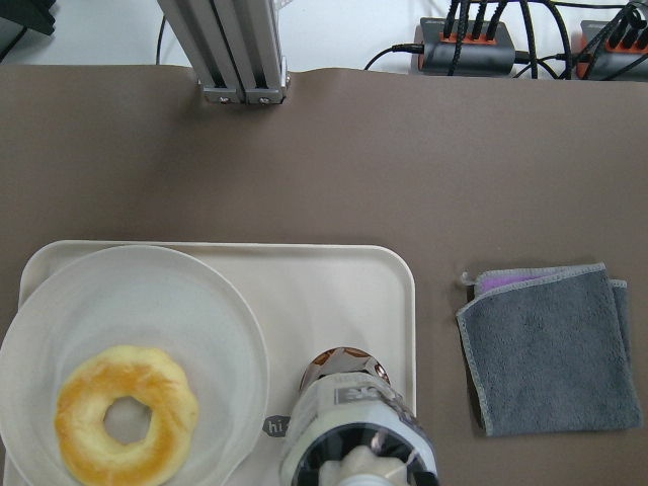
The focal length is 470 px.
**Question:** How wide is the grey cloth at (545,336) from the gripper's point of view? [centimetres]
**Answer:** 13.0

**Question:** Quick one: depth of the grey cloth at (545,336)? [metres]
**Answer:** 0.370

